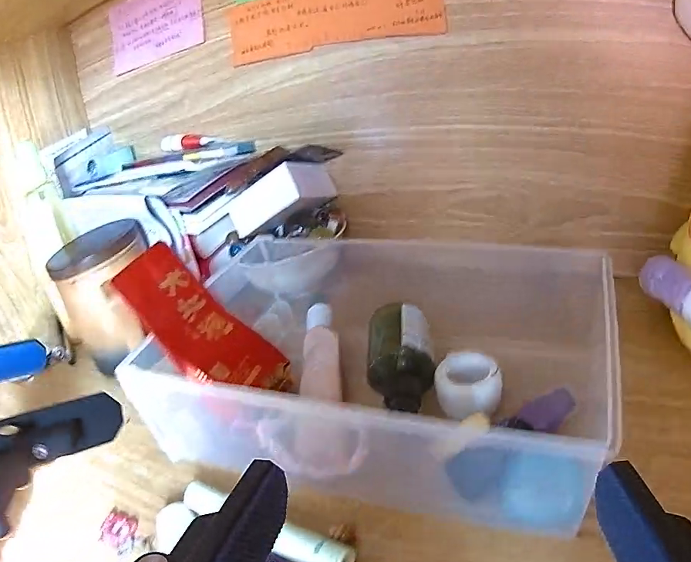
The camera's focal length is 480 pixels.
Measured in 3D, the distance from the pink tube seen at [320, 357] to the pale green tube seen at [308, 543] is 5.4 inches.
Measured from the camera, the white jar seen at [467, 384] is 10.1 inches away.
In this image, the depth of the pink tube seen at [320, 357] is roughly 12.5 inches.
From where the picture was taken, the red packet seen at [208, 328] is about 11.6 inches away.
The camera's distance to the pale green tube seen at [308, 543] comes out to 7.8 inches.
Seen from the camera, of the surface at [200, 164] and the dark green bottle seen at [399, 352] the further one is the surface at [200, 164].
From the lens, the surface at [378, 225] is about 17.6 inches away.
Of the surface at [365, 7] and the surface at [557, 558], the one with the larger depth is the surface at [365, 7].
